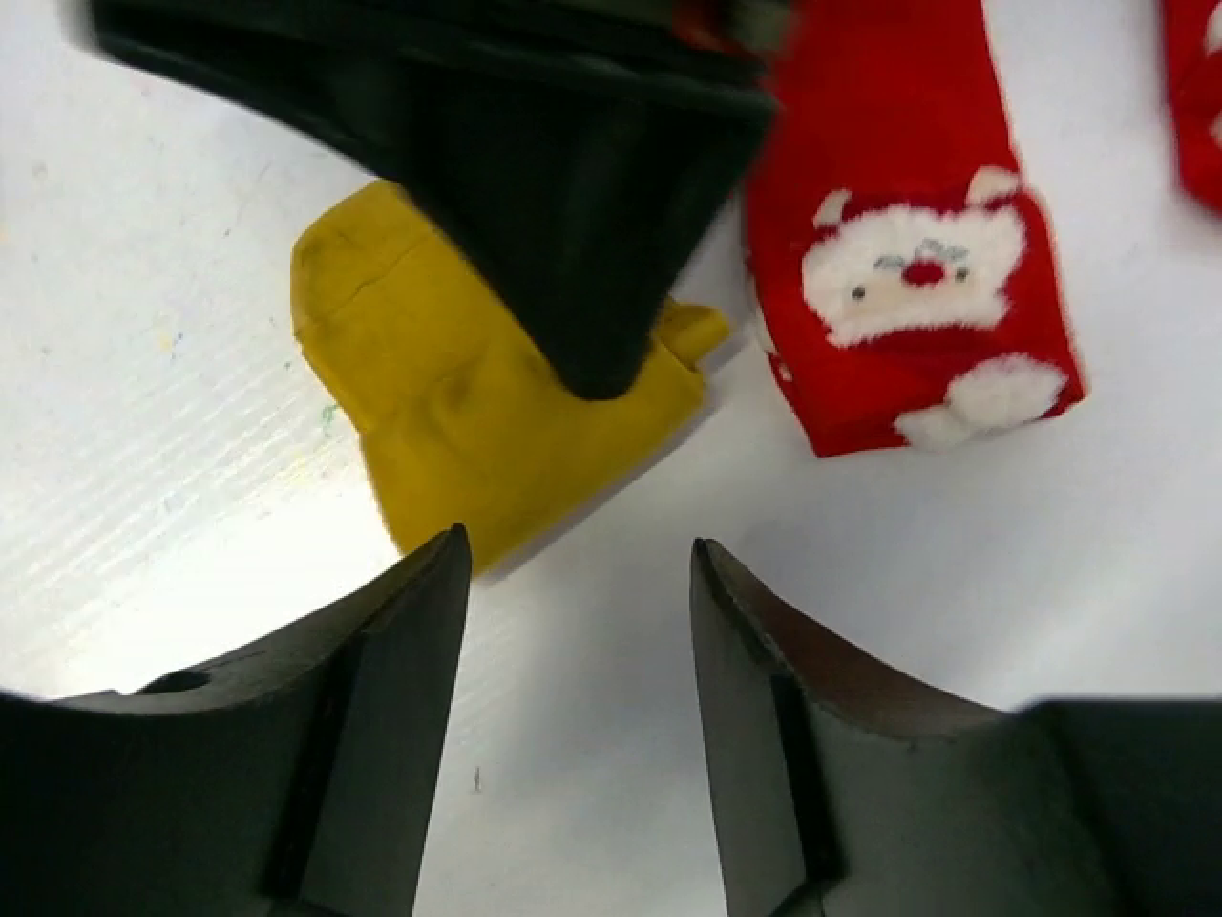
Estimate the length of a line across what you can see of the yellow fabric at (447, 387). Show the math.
True size ≈ 9.9 cm
Edges: (295, 328), (640, 462)
Size in the image = √((640 − 295)² + (462 − 328)²) = 370 px
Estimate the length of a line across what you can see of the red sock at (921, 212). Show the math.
True size ≈ 8.0 cm
Edges: (748, 253), (1025, 189)
Size in the image = √((1025 − 748)² + (253 − 189)²) = 284 px
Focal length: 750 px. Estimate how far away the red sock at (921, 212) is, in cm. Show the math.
Distance from the camera = focal length × true size ÷ size in the image = 750 × 8.0 ÷ 284 = 21.1 cm
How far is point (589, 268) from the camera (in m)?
0.146
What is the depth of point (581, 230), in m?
0.139
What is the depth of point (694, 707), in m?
0.202
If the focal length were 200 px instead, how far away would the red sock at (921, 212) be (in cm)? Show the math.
Distance from the camera = focal length × true size ÷ size in the image = 200 × 8.0 ÷ 284 = 5.6 cm
